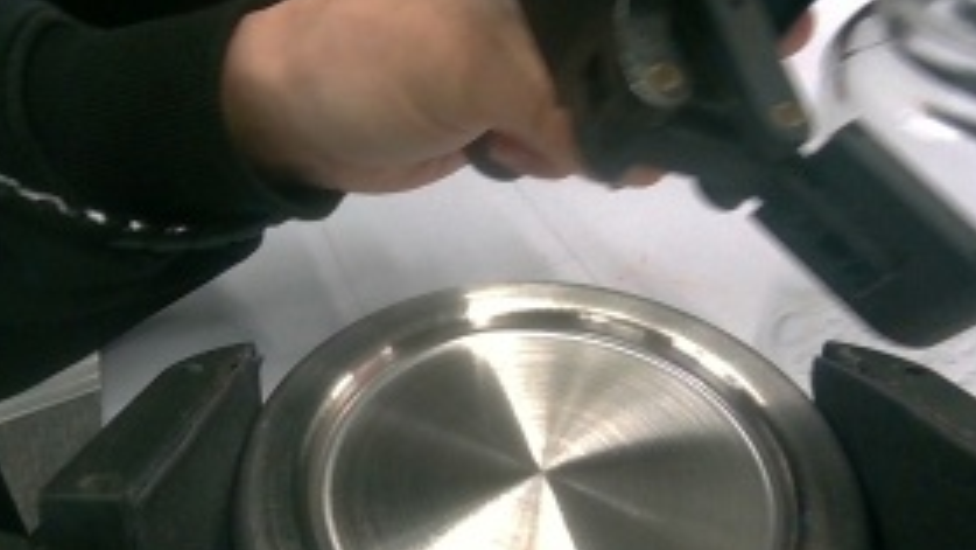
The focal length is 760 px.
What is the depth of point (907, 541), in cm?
7.8
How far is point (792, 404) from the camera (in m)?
0.088
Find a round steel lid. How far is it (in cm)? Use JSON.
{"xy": [554, 537], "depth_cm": 7.7}
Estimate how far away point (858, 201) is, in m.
0.117
